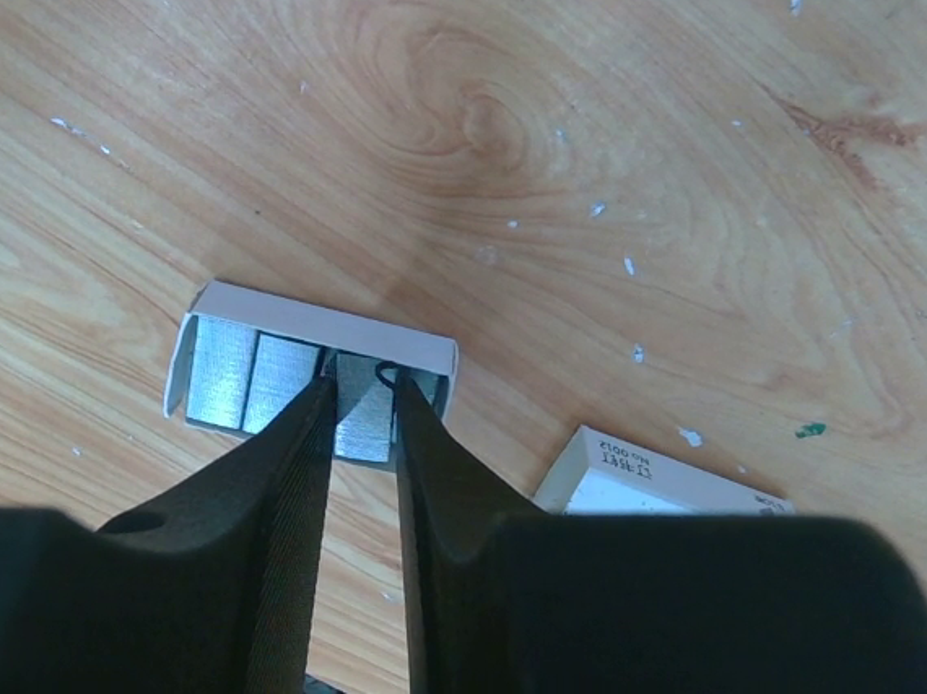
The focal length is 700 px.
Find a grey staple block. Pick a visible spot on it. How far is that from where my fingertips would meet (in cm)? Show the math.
Where the fingertips would meet: pixel (362, 392), depth ≈ 14.9 cm
Grey staple block: pixel (221, 361), depth ≈ 14.4 cm
Forward = object depth - fingertip depth = 14.4 - 14.9 = -0.5 cm
Right of the fingertips ≈ -2.9 cm
Down from the fingertips ≈ -0.7 cm
Total distance = sqrt(forward^2 + right^2 + down^2) = sqrt((-0.5)^2 + (-2.9)^2 + (-0.7)^2) = 3.0 cm
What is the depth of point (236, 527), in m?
0.069
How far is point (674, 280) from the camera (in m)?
0.139
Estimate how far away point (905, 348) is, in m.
0.141
